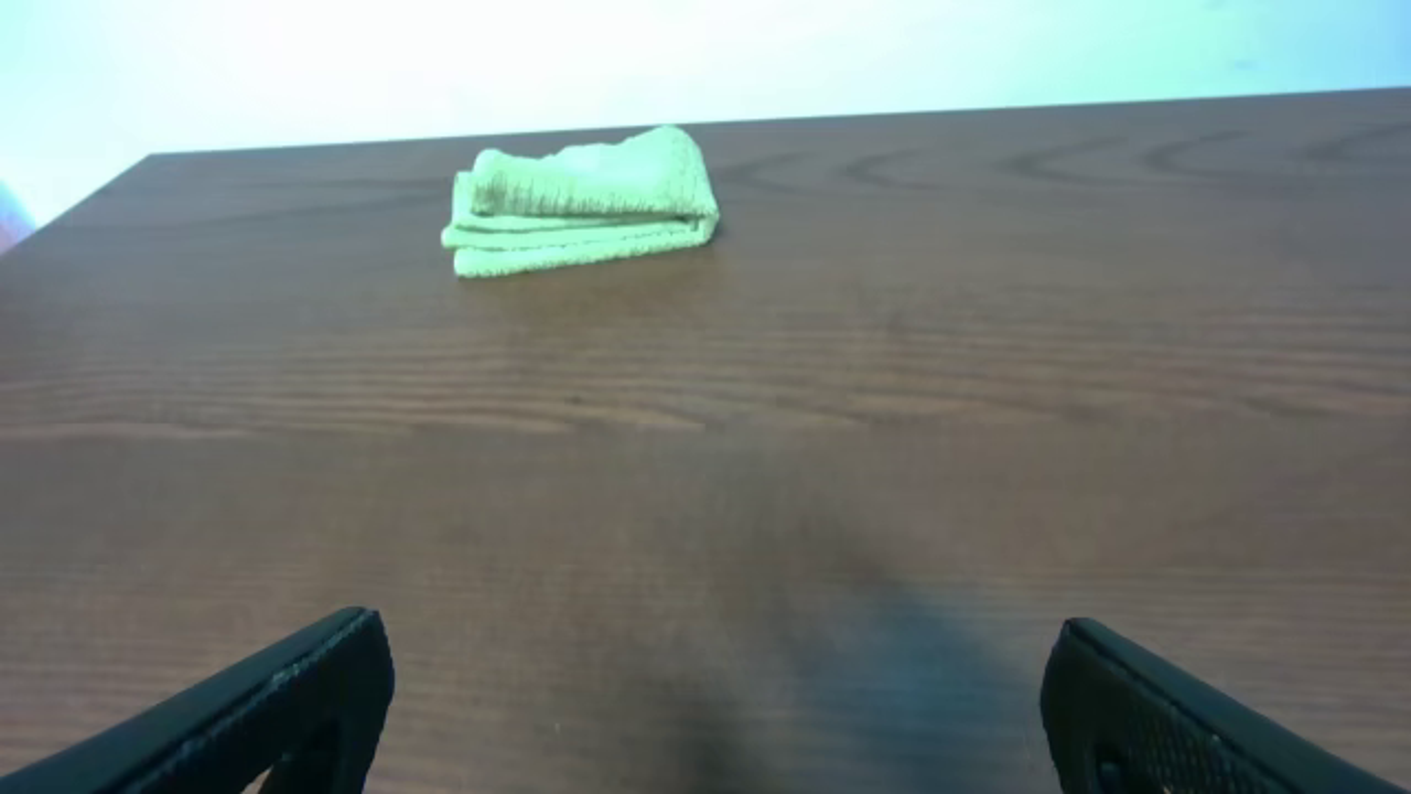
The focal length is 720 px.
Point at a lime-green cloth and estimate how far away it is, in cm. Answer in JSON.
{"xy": [600, 201], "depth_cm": 41.9}
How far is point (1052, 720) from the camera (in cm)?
9.4
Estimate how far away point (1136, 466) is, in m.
0.291
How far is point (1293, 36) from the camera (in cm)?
55.5
